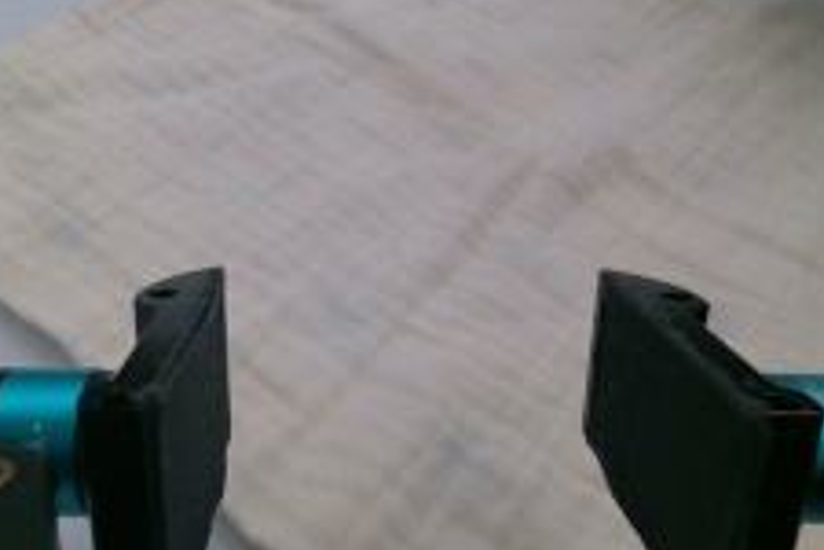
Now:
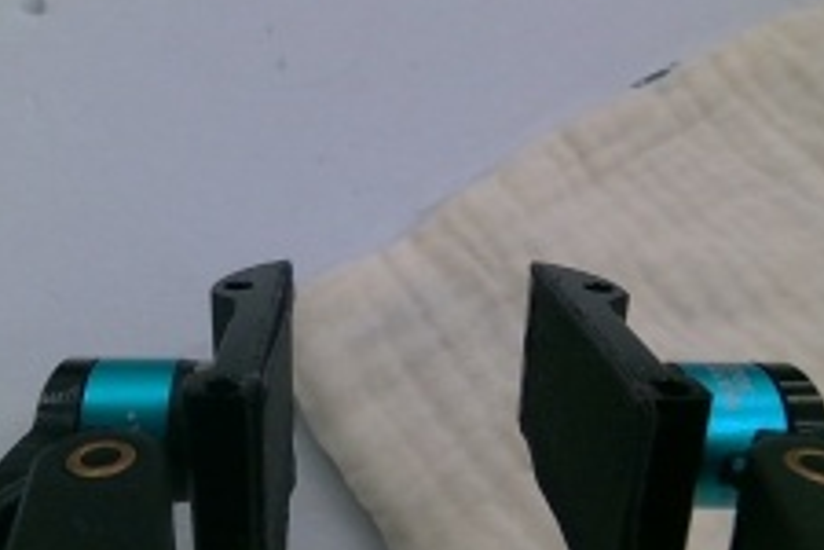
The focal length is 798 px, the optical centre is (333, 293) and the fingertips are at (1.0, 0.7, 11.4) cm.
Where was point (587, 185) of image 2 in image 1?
[90, 38]
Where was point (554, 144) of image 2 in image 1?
[66, 18]
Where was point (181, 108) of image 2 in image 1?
out of view
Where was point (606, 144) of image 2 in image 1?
[104, 13]
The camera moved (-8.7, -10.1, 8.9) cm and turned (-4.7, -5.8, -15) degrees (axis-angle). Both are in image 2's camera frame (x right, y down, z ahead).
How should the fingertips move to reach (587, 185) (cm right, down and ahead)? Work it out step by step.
In image 1: (90, 38)
Lens distortion: small
Corrected for the turn = (90, 38) rotated by (4.7, 5.8, 15) degrees = (251, -74)
Disparity in x = 251 - 587 = -336 px
Pixels from centre = 251 - 333 = -82 px
Depth = (focal length * move right - pixels from centre * move ahead) / disparity = (798 * (-8.7) - (-82) * 8.9) / (-336) = (-6942.6 - (-729.8)) / (-336) = -6212.8 / (-336) = 18.5 cm
Right of the camera = (x - centre x) * depth / focal length = (587 - 333) * 18.5 / 798 = 5.9 cm
Down from the camera = (y - centre y) * depth / focal length = (185 - 293) * 18.5 / 798 = -2.5 cm
Offset = (right, down, depth) - fingertips = (5.9, -2.5, 18.5) - (1.0, 0.7, 11.4) = (4.9, -3.2, 7.1) cm
Between the fingers? no
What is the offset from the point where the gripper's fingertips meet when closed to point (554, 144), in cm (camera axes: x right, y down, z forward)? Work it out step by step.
In image 1: (66, 18)
Lens distortion: small
Corrected for the turn = (66, 18) rotated by (4.7, 5.8, 15) degrees = (233, -100)
Disparity in x = 233 - 554 = -321 px
Pixels from centre = 233 - 333 = -100 px
Depth = (focal length * move right - pixels from centre * move ahead) / disparity = (798 * (-8.7) - (-100) * 8.9) / (-321) = (-6942.6 - (-890)) / (-321) = -6052.6 / (-321) = 18.9 cm
Right of the camera = (x - centre x) * depth / focal length = (554 - 333) * 18.9 / 798 = 5.2 cm
Down from the camera = (y - centre y) * depth / focal length = (144 - 293) * 18.9 / 798 = -3.5 cm
Offset = (right, down, depth) - fingertips = (5.2, -3.5, 18.9) - (1.0, 0.7, 11.4) = (4.2, -4.2, 7.5) cm
Between the fingers? no
